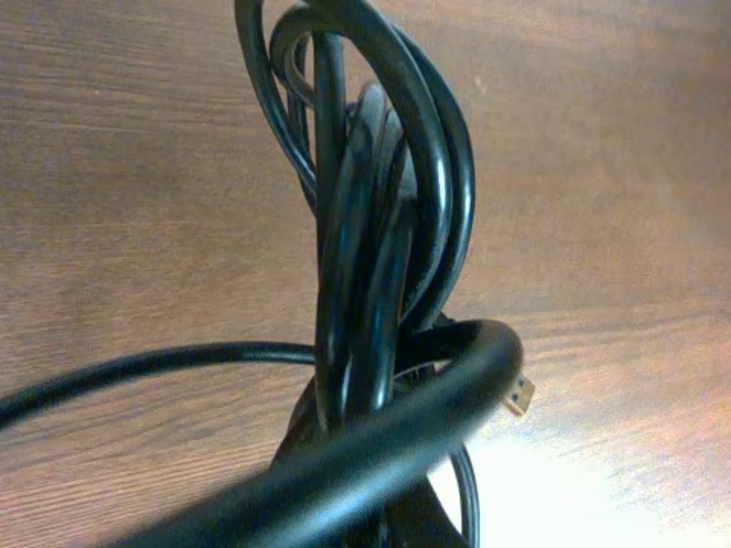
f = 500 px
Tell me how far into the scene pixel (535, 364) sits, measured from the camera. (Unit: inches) roughly 14.5 in
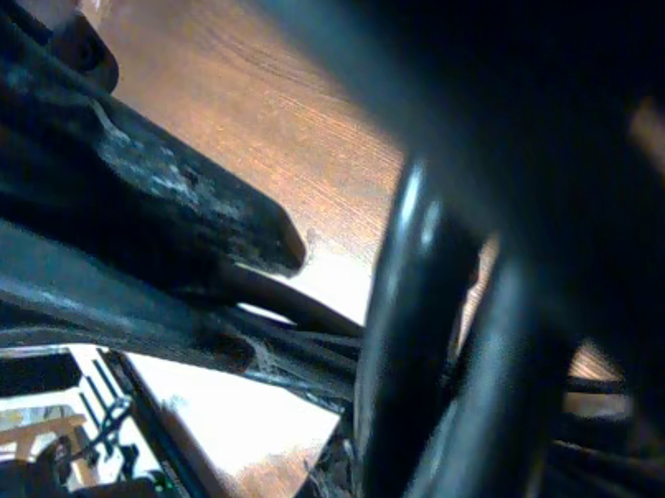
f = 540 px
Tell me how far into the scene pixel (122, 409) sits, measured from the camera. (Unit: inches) roughly 20.8 in
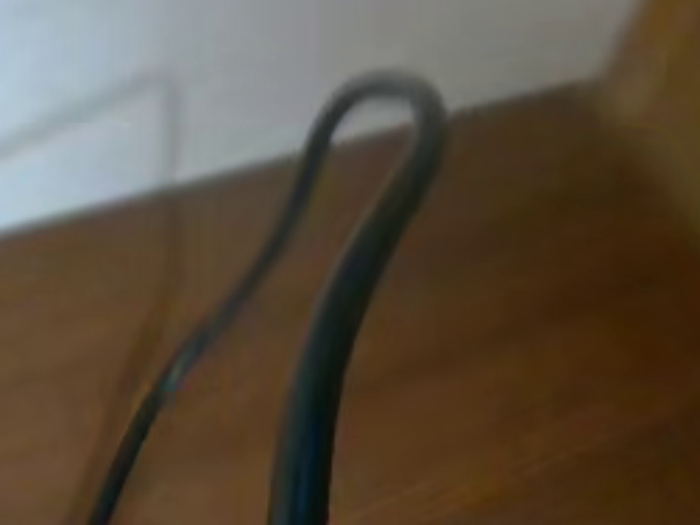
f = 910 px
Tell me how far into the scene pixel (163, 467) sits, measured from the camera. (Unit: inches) roughly 11.4 in
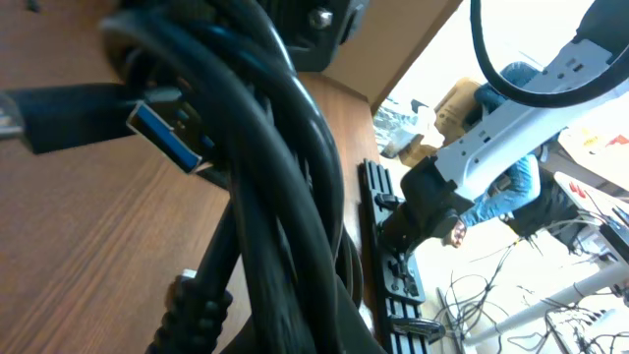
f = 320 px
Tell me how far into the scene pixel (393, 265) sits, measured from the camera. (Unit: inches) roughly 18.2 in
